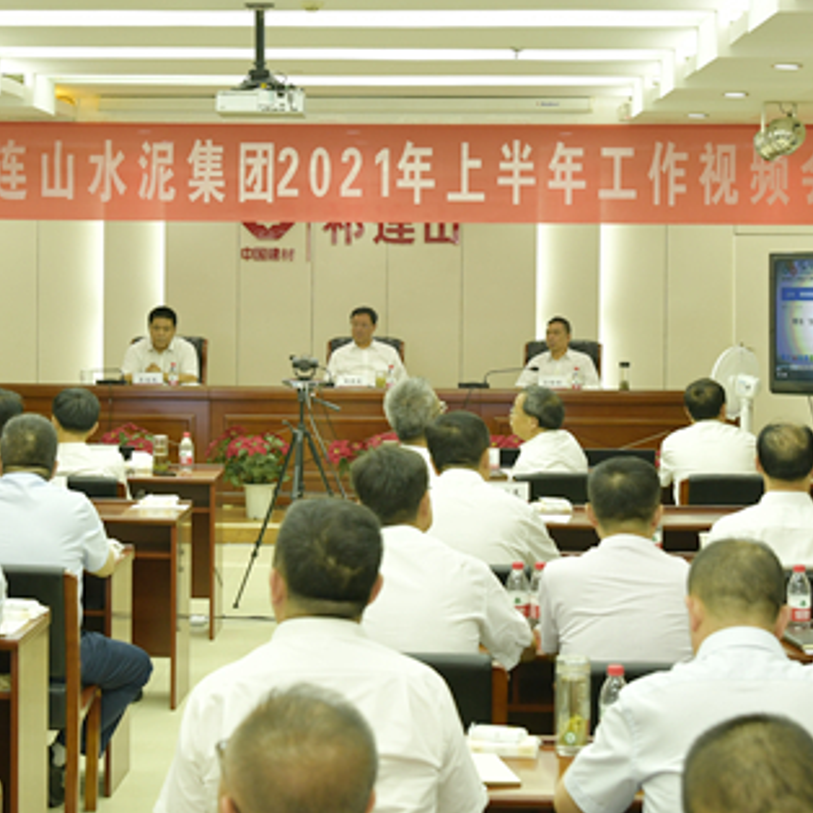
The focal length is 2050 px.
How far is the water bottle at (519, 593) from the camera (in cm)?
554.4
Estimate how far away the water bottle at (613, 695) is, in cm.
429.0
